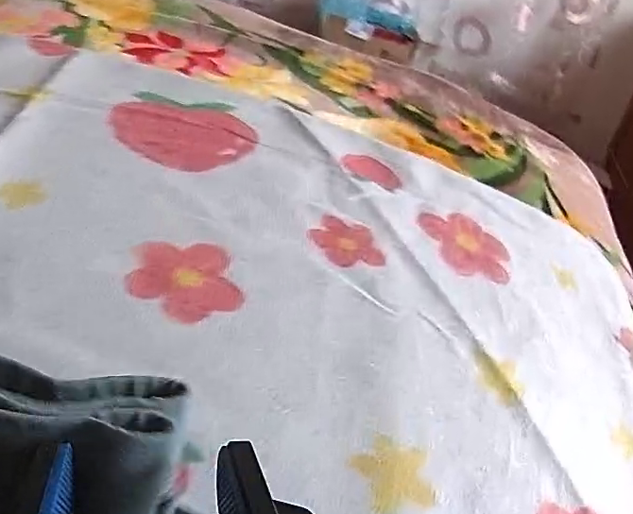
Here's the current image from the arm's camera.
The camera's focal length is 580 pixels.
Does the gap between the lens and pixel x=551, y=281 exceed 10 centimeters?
yes
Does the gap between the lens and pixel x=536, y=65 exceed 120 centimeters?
yes
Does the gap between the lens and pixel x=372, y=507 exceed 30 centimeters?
no
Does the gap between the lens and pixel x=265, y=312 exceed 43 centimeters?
no
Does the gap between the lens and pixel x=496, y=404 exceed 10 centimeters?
yes
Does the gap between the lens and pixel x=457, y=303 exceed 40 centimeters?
no
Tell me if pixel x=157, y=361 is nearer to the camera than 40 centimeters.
yes
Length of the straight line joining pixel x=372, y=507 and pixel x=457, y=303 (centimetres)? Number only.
11.5
